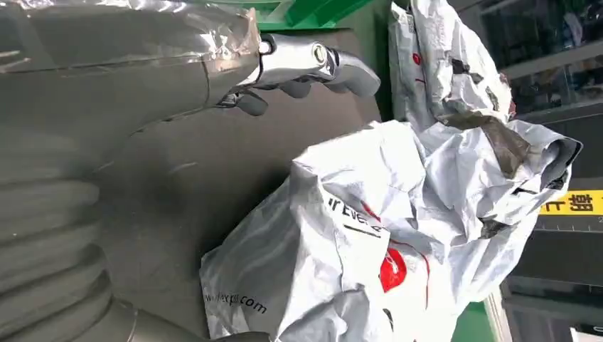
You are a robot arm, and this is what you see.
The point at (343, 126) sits 0.343 m from the camera.
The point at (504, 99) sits 0.445 m from the camera.
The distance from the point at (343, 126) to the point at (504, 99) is 0.275 m.
